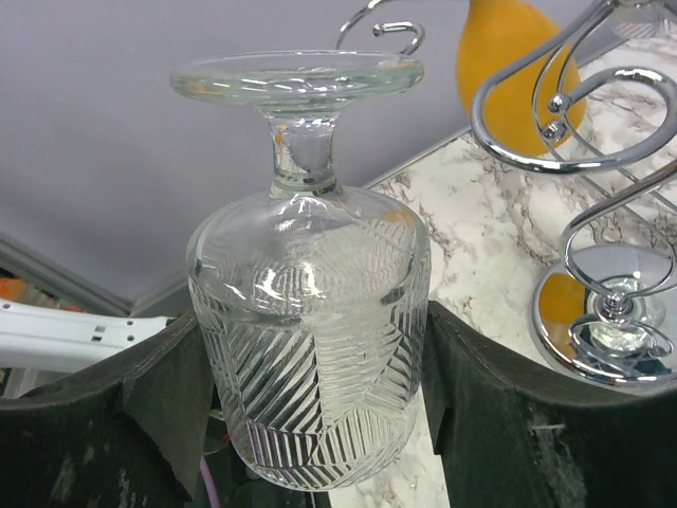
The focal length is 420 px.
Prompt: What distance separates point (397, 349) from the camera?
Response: about 112 mm

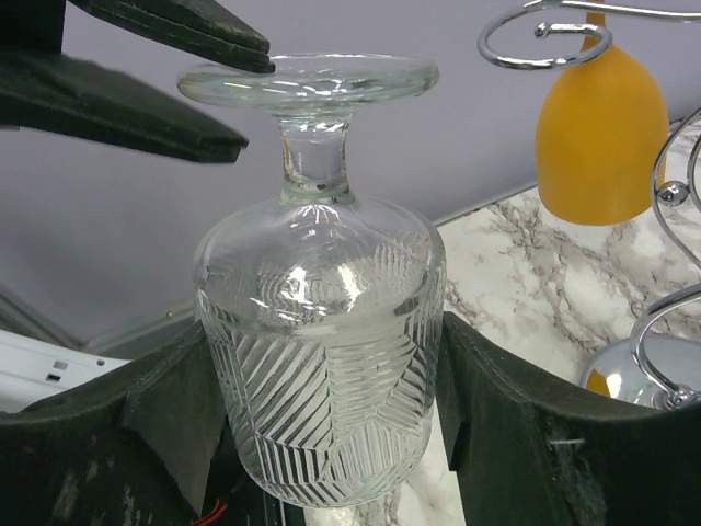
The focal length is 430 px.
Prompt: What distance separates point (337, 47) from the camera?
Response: about 480 mm

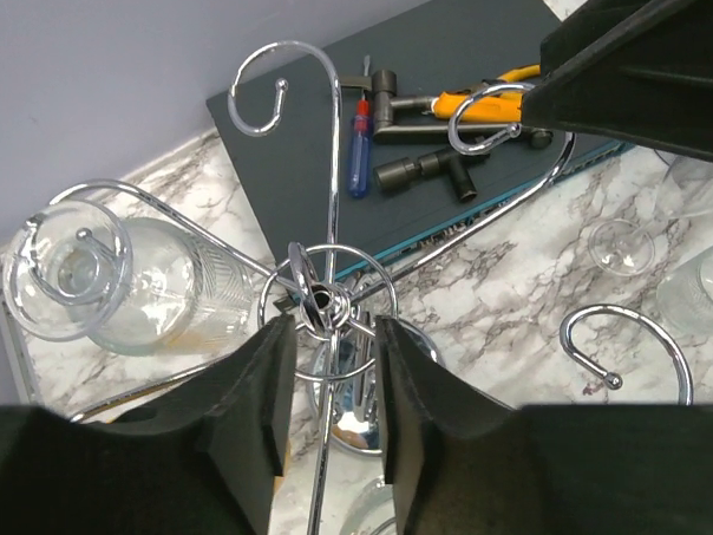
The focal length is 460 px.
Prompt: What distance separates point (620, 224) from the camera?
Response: about 520 mm

